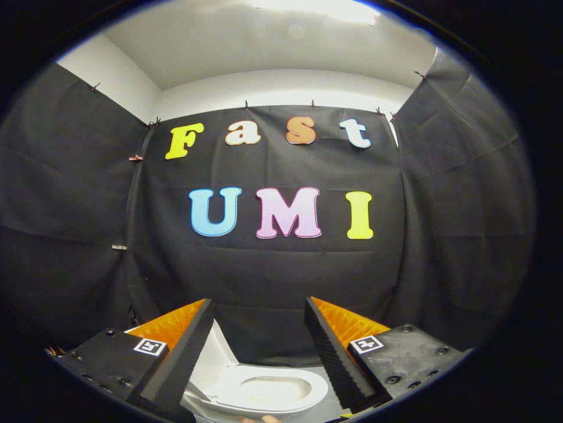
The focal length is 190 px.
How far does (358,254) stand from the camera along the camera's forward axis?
0.99 metres

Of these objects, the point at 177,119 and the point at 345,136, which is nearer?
the point at 345,136

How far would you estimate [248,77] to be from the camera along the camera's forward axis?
1.77 metres

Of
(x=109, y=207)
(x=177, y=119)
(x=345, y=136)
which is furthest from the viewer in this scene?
(x=177, y=119)

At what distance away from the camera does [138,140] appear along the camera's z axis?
1372 mm

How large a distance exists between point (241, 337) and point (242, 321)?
139 millimetres

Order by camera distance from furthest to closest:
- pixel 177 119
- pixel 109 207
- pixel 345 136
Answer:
1. pixel 177 119
2. pixel 345 136
3. pixel 109 207

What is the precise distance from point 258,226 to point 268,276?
315 millimetres

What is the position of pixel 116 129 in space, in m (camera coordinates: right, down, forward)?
(-1.397, -0.859, 1.050)

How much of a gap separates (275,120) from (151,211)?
1.21 meters

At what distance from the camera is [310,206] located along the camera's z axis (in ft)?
3.57

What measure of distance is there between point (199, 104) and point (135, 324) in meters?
2.39

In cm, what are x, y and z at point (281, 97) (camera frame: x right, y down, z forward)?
(3.2, -126.6, 156.5)

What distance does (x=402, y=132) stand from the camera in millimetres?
1153

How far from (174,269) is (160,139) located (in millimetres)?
1352

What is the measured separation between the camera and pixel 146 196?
1.12 m

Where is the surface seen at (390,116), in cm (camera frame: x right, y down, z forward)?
(106.4, -103.5, 138.7)

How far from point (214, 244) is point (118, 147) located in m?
1.28

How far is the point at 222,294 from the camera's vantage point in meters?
0.93

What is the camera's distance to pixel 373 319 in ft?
2.97

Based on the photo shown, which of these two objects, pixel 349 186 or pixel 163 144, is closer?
pixel 349 186

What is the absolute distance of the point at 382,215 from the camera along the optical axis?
1059 millimetres

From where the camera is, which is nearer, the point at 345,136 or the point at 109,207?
the point at 109,207
